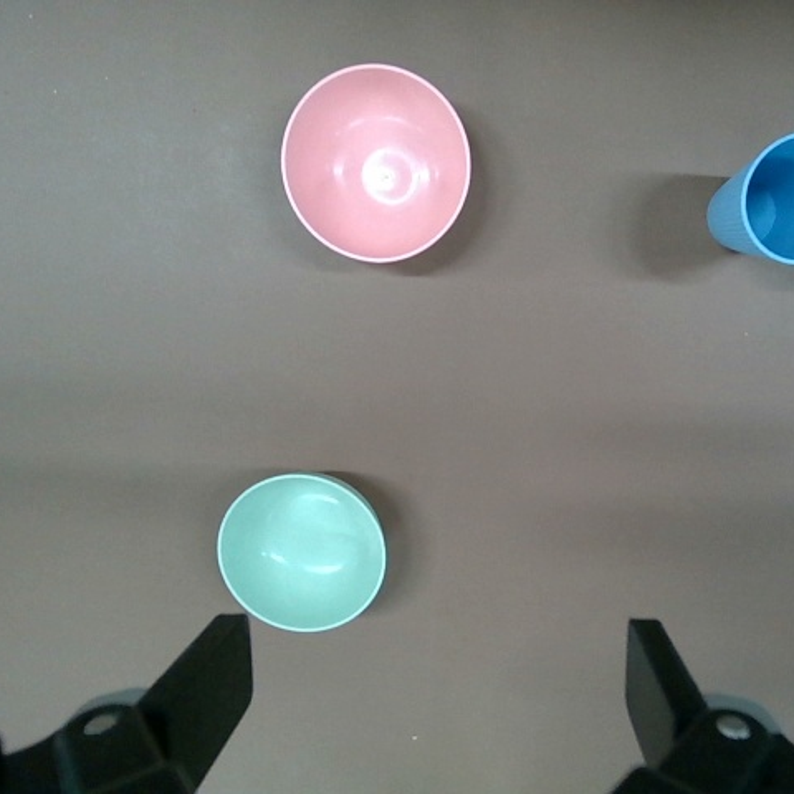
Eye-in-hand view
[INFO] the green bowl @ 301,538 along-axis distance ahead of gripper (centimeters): 38.6
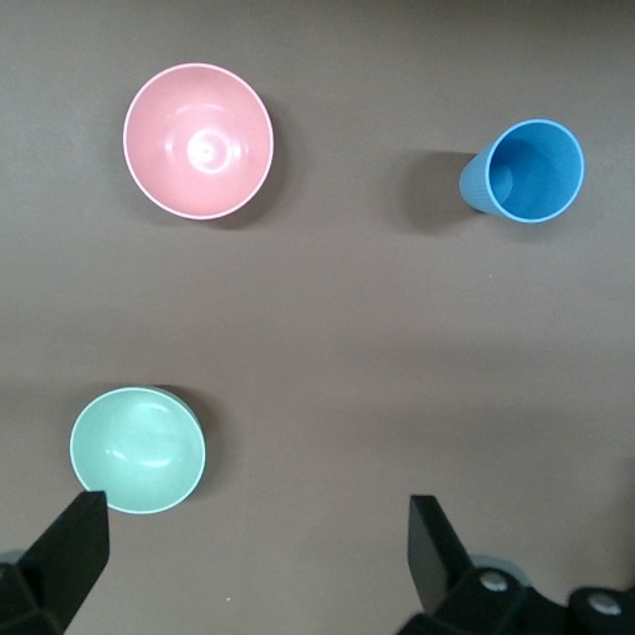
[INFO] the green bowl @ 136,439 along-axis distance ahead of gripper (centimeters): 38.4
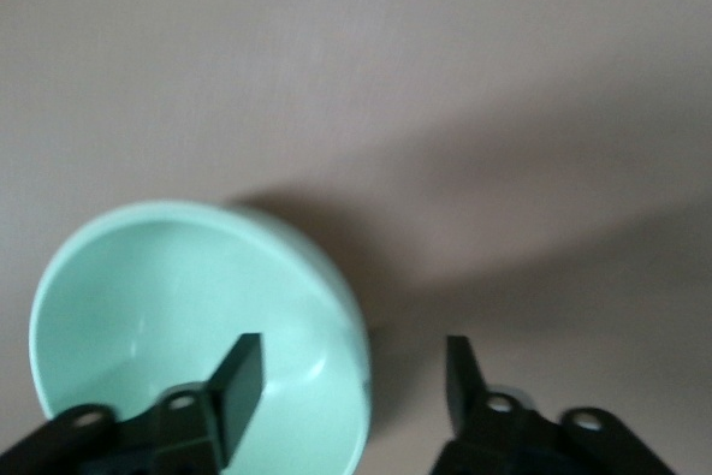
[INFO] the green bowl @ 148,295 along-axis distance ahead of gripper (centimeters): 4.9
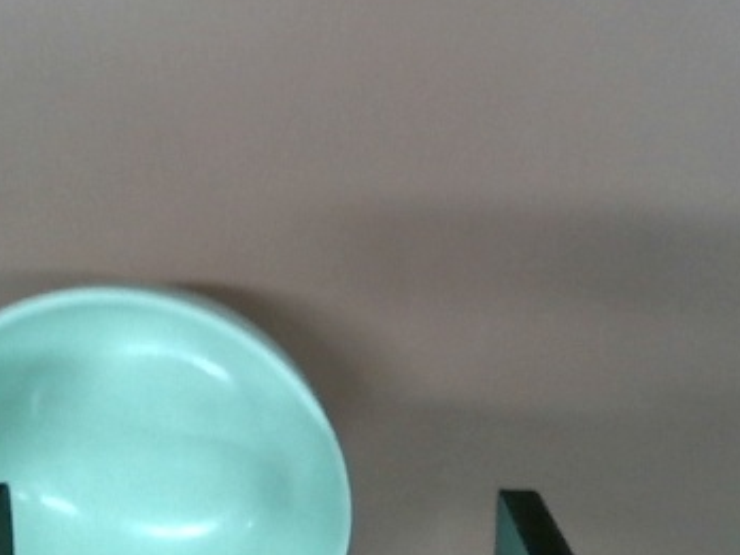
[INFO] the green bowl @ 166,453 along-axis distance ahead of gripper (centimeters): 12.1
